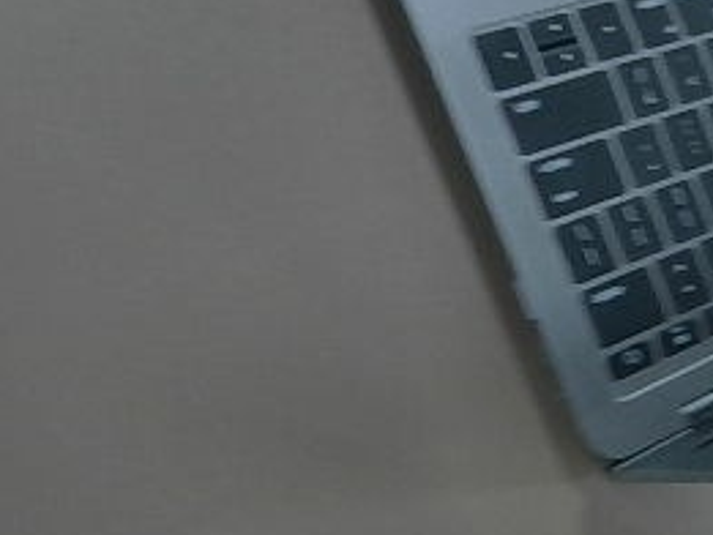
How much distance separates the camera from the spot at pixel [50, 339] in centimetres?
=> Depth: 27.2 cm.
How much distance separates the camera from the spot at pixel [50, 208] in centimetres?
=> Depth: 28.1 cm.
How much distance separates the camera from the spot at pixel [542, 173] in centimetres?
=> Depth: 33.7 cm.
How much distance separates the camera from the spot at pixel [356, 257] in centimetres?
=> Depth: 31.3 cm.
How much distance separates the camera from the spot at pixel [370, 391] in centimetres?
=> Depth: 30.4 cm.
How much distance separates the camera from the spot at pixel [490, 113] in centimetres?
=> Depth: 33.5 cm.
